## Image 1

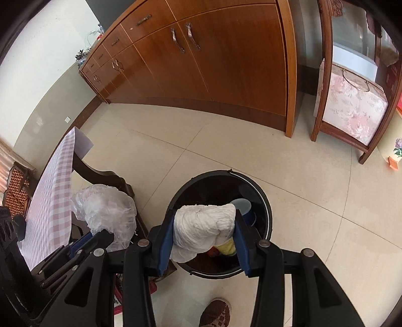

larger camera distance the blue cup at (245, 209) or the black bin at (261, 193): the blue cup
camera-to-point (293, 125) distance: 552 millimeters
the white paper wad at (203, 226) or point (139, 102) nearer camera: the white paper wad at (203, 226)
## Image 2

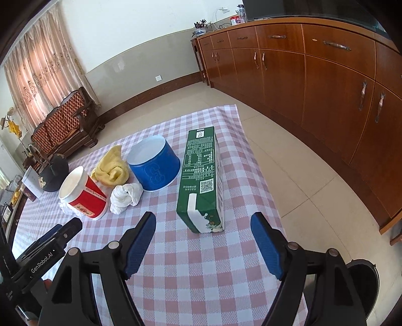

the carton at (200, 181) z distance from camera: 151 millimeters
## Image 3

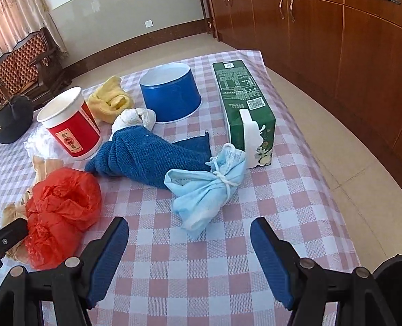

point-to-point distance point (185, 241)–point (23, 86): 2557 millimeters
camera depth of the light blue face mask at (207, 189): 147 millimeters
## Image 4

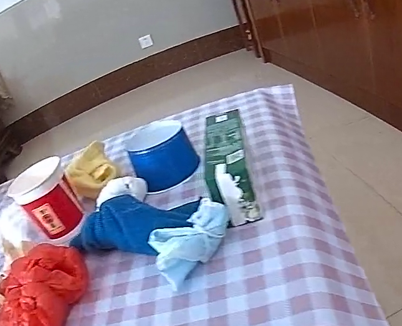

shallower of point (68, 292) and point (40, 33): point (68, 292)
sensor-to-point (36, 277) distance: 292 millimeters
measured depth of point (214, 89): 2177 millimeters
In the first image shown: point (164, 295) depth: 456 millimeters
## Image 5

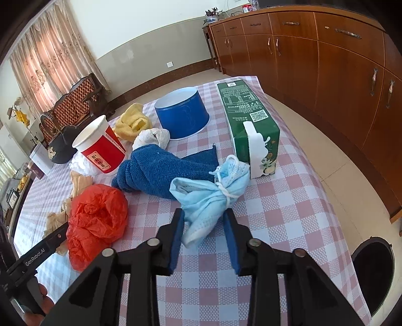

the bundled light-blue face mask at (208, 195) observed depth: 112 millimeters
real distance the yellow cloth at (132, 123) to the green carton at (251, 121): 199 millimeters
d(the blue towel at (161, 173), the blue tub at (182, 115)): 100 millimeters
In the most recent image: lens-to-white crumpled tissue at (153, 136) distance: 190 millimeters
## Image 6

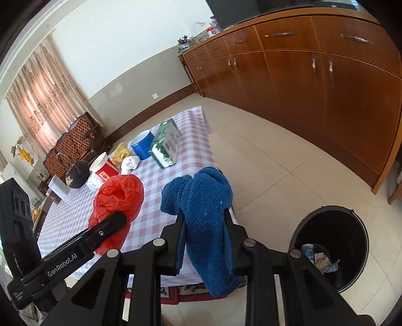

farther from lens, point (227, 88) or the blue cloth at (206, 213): point (227, 88)
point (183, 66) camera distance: 2146 millimeters
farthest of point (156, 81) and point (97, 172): point (156, 81)
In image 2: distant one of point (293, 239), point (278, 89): point (278, 89)
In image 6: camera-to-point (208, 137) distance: 1242 millimeters
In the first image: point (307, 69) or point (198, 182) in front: point (198, 182)
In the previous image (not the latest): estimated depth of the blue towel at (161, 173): 134 millimeters
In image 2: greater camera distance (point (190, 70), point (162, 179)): point (190, 70)
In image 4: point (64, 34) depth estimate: 2497 millimeters
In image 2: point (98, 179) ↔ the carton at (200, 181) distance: 205 millimeters
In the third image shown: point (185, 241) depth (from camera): 153 millimeters
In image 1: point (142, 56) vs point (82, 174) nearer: point (82, 174)
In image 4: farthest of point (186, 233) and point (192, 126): point (192, 126)
